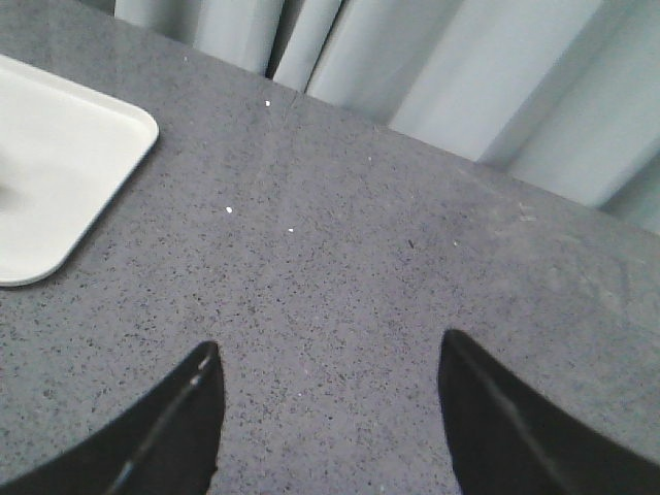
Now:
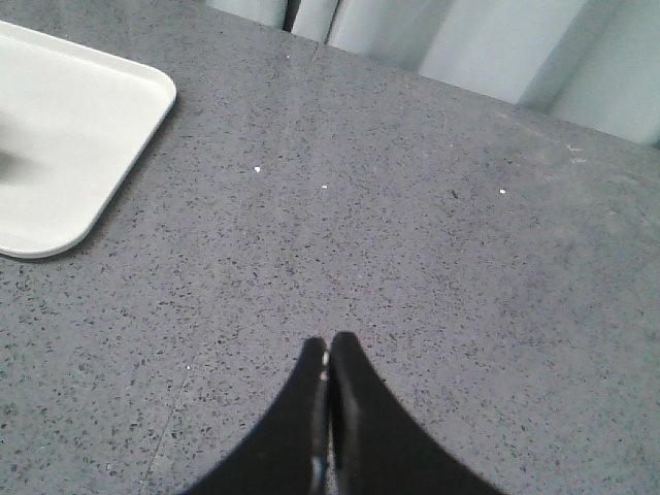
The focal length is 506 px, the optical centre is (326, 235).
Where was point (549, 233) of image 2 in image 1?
[494, 286]
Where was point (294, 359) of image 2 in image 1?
[248, 394]
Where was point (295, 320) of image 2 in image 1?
[252, 357]
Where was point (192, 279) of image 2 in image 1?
[157, 314]
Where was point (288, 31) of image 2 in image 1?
[270, 78]
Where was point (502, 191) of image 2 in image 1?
[455, 243]
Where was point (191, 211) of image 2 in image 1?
[162, 247]
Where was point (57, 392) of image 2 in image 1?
[20, 415]
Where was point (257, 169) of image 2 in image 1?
[228, 210]
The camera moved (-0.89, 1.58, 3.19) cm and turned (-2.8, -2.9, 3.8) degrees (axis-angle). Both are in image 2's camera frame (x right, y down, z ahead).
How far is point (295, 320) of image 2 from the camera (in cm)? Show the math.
Match in image 1: (252, 357)
Lens distortion: small
Without the rotation = (252, 357) rotated by (2.8, 2.9, -3.8) degrees = (286, 334)
Disparity in y = 334 - 320 = 14 px
Pixels from centre = 334 - 235 = 99 px
Depth = (focal length · move down - pixels from centre · move ahead) / disparity = (506 · 1.58 - 99 · 3.19) / 14 = (799.48 - 315.81) / 14 = 483.67 / 14 = 34.5 cm
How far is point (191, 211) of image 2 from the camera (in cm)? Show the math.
Match in image 1: (162, 247)
Lens distortion: small
Without the rotation = (162, 247) rotated by (2.8, 2.9, -3.8) degrees = (190, 232)
Disparity in y = 232 - 211 = 21 px
Pixels from centre = 232 - 235 = -3 px
Depth = (focal length · move down - pixels from centre · move ahead) / disparity = (506 · 1.58 - (-3) · 3.19) / 21 = (799.48 - (-9.57)) / 21 = 809.05 / 21 = 38.5 cm
